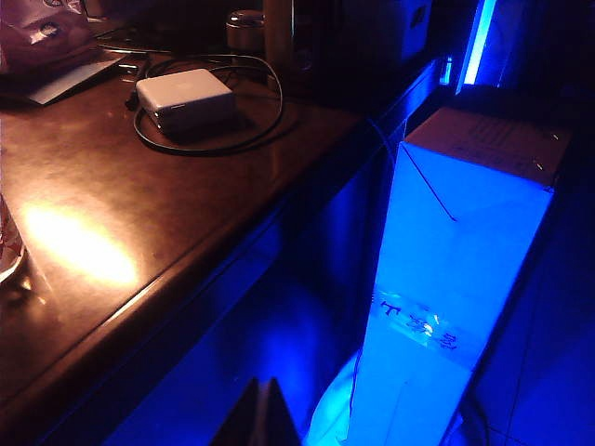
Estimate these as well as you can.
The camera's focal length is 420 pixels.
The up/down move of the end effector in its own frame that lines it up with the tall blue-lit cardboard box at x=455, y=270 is 5.8 in down.
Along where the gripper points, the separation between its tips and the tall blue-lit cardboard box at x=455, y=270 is 9.2 in.
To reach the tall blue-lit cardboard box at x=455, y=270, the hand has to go right.
